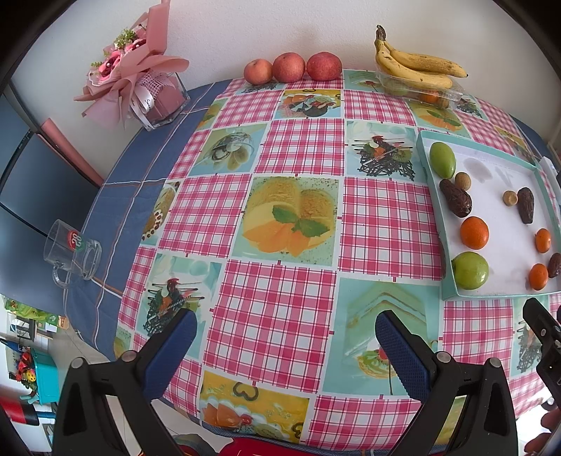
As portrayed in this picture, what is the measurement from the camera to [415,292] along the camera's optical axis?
0.609ft

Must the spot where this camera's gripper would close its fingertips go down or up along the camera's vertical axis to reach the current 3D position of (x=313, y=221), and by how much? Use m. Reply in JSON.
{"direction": "up", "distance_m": 0.062}

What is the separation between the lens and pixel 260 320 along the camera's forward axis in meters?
0.206

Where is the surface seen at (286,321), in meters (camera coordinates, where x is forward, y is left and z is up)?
(0.201, -0.002, -0.072)

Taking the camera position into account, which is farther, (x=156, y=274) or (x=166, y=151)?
(x=166, y=151)

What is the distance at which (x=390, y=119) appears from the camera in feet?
0.894

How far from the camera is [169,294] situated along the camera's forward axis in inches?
9.35

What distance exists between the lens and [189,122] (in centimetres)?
39.5

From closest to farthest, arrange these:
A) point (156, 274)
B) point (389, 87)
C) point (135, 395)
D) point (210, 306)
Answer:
1. point (135, 395)
2. point (210, 306)
3. point (156, 274)
4. point (389, 87)

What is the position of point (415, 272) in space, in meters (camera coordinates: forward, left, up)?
(0.193, -0.136, -0.026)

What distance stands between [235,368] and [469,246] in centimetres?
28.2

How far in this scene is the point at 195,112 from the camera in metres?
0.409

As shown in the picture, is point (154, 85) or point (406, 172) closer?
point (406, 172)

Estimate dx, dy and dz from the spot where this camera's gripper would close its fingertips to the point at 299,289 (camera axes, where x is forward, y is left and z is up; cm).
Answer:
(8.1, -1.5, -0.7)

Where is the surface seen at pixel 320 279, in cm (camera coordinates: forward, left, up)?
(21.1, -3.6, -3.2)

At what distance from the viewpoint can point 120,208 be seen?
33.4 cm

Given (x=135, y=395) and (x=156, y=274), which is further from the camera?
(x=156, y=274)

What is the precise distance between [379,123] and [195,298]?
0.362 meters

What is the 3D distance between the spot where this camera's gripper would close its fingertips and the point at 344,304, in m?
0.090

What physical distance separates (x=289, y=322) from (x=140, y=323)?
202 mm

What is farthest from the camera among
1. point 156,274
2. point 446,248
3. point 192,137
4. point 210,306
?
point 192,137

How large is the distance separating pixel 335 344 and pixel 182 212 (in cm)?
26.0

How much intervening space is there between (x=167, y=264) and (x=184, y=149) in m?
0.230

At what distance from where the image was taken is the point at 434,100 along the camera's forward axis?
0.880 ft

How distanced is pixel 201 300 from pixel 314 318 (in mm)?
128

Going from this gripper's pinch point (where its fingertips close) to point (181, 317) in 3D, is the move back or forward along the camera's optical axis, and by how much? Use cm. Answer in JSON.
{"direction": "back", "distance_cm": 4.1}

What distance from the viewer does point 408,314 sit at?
0.179 m
